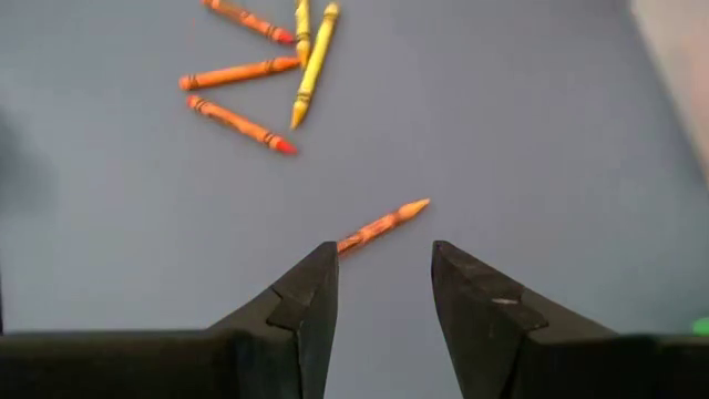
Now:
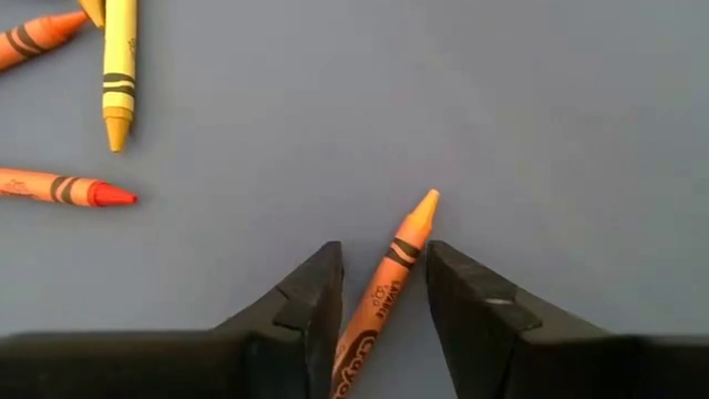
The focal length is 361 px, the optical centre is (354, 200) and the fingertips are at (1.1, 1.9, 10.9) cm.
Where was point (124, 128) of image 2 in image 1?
[300, 118]
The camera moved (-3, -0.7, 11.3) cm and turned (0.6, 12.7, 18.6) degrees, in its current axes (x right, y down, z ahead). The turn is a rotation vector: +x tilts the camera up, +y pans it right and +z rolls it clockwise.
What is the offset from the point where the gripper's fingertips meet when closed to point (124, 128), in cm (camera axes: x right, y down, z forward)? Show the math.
Match in image 1: (300, 118)
Lens distortion: small
With the camera's turn undone = (300, 118) rotated by (-0.6, -12.7, -18.6) degrees = (190, 153)
Shift in x = 190 - 124 = 66 px
Pixels from centre = 190 - 354 = -164 px
Depth = (focal length · move right - pixels from centre · move ahead) / shift = (361 · (-3) - (-164) · 11.3) / 66 = (-1083 - (-1853.2)) / 66 = 770.2 / 66 = 11.7 cm
Right of the camera = (x - centre x) · depth / focal length = (124 - 354) · 11.7 / 361 = -7.5 cm
Down from the camera = (y - centre y) · depth / focal length = (128 - 200) · 11.7 / 361 = -2.3 cm
Offset = (right, down, depth) - fingertips = (-7.5, -2.3, 11.7) - (1.1, 1.9, 10.9) = (-8.6, -4.2, 0.8) cm
Between the fingers? no
